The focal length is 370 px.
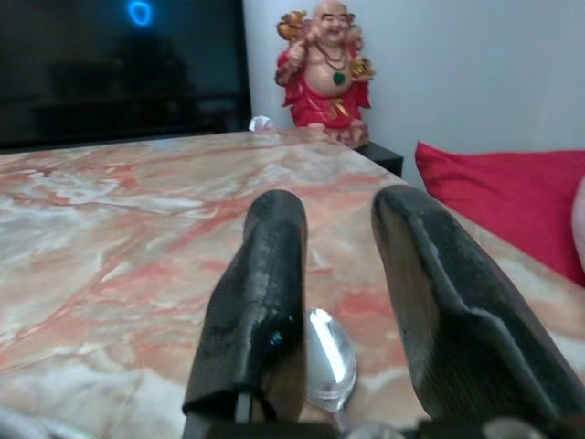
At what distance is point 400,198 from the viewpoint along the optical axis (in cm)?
8.8

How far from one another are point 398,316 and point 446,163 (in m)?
0.795

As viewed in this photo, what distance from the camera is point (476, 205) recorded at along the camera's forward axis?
74.3 centimetres

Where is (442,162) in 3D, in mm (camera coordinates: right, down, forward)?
(333, -120, 808)

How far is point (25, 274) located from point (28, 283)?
0.019 m

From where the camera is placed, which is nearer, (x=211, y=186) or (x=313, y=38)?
(x=211, y=186)

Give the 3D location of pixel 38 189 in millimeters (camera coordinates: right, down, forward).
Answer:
(-358, -38, 515)

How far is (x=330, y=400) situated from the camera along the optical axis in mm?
185

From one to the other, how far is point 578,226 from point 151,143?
2.729 feet

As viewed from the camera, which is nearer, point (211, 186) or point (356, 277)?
point (356, 277)

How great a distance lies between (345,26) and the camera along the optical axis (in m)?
1.176

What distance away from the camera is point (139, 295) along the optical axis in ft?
0.910

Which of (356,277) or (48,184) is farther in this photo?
(48,184)

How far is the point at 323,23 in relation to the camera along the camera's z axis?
113.9 centimetres

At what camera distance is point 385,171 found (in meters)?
0.536

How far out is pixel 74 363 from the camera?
220 mm

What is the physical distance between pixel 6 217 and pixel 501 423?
0.521 metres

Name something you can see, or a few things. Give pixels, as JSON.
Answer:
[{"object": "spoon", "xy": [329, 358]}]
